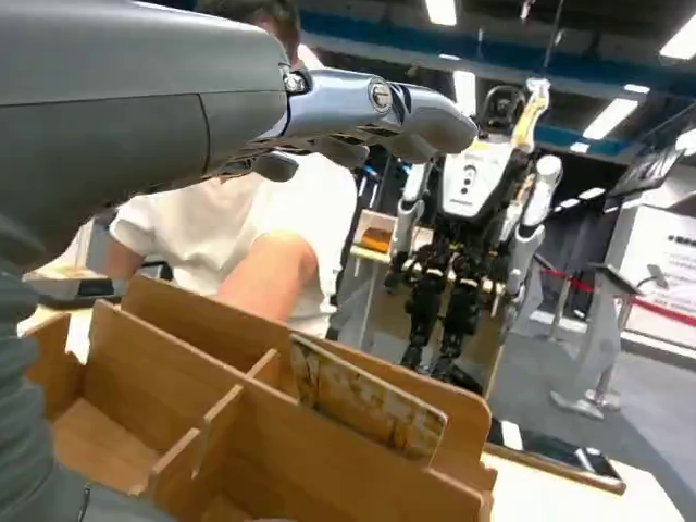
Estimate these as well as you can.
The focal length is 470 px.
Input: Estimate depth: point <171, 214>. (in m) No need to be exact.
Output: approximately 0.96 metres
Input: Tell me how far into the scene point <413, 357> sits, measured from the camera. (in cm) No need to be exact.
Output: approximately 234 centimetres
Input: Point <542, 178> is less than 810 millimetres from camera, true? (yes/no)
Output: no
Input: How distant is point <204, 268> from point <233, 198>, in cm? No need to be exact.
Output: approximately 16 centimetres
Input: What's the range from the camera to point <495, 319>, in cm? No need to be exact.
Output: approximately 227 centimetres
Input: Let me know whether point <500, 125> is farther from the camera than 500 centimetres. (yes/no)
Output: no
